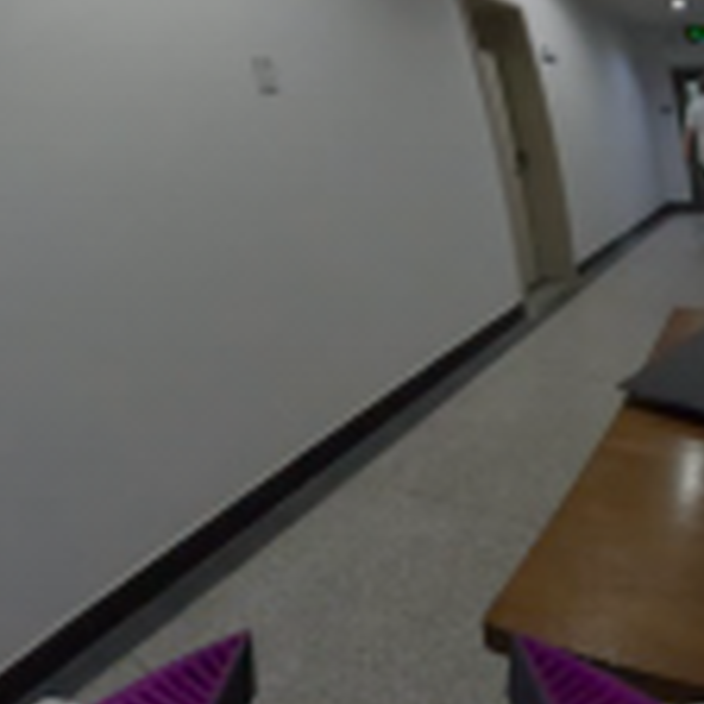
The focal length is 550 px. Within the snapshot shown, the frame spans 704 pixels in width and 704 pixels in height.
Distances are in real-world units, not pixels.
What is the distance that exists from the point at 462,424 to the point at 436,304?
0.648m

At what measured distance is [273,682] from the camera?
3.880 ft

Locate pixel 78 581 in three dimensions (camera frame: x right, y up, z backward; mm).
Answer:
(-843, -656, -1413)

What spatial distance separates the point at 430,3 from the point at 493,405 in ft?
6.854

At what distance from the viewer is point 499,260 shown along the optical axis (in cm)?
301.4

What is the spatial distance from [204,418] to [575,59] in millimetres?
4107

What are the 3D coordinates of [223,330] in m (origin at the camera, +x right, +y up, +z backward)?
(-0.421, 0.081, -1.776)

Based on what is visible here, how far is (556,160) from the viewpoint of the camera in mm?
3463

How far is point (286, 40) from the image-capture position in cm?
182.8

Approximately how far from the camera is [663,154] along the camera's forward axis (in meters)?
5.784

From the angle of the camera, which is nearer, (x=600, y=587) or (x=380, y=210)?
(x=600, y=587)

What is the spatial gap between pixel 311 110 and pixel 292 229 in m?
0.486

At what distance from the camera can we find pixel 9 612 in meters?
1.238

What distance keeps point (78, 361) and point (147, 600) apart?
79.5cm

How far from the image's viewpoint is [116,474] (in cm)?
151.5

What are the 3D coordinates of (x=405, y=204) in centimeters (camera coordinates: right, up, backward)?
(23.0, 66.6, -239.3)

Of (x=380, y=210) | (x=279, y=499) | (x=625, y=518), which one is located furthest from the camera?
(x=380, y=210)

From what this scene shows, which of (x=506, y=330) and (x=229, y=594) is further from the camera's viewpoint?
(x=506, y=330)

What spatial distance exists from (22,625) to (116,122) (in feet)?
4.938

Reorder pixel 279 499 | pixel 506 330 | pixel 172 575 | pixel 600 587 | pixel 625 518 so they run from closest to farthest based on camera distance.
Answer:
pixel 600 587, pixel 625 518, pixel 172 575, pixel 279 499, pixel 506 330

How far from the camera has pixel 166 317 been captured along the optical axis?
1.623 m

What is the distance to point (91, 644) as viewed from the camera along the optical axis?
140.7 cm

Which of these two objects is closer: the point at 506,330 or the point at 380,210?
the point at 380,210
